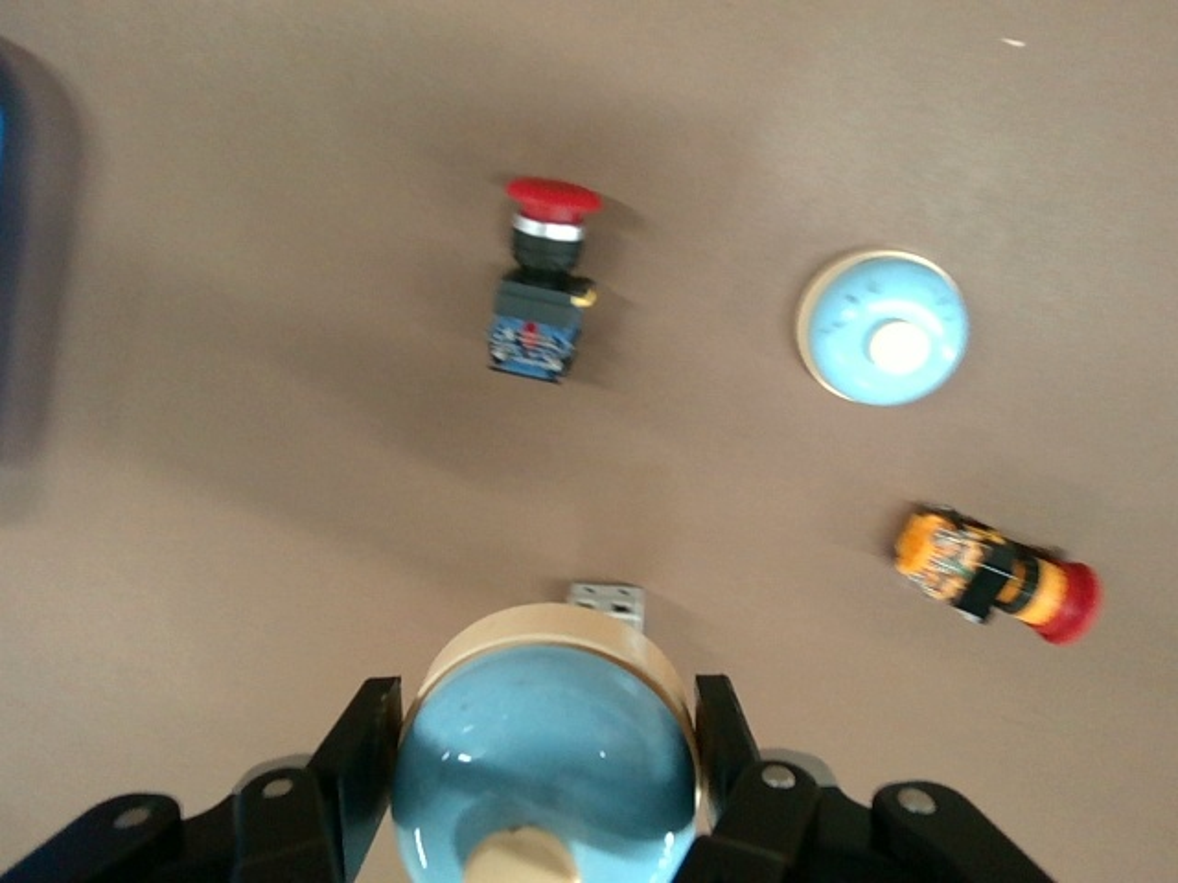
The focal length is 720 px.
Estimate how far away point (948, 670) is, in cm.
35.7
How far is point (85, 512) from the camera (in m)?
0.40
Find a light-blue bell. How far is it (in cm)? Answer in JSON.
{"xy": [545, 760], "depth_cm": 12.5}
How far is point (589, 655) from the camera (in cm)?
13.6
